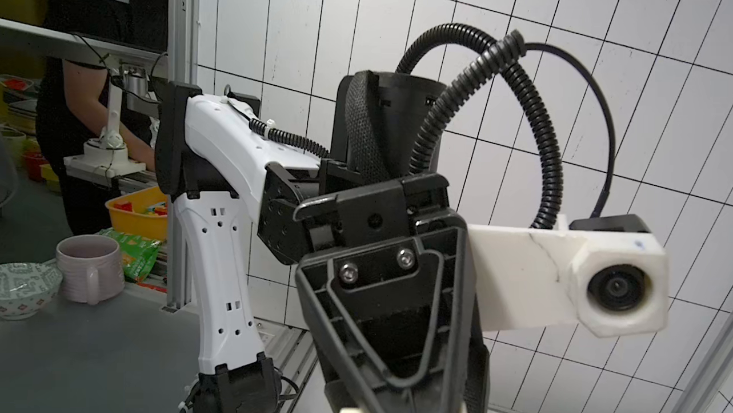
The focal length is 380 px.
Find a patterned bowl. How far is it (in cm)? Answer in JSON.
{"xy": [12, 289], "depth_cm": 62.6}
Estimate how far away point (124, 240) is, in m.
0.856
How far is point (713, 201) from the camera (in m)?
0.635
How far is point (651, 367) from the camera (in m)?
0.749
